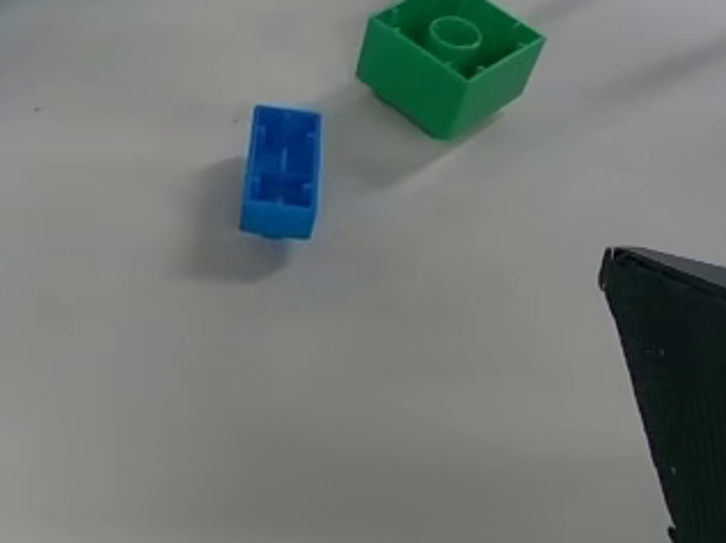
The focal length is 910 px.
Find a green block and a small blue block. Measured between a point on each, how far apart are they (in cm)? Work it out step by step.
Green block: at (447, 56), depth ≈ 21.5 cm
Small blue block: at (285, 159), depth ≈ 19.6 cm
Difference across the image ≈ 4.7 cm
Depth difference = 21.5 − 19.6 = 1.9 cm
Distance = √(difference across the image² + depth difference²) = √(4.7² + 1.9²) = 5.1 cm
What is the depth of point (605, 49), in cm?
24.9
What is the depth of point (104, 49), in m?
0.232
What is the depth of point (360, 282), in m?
0.188
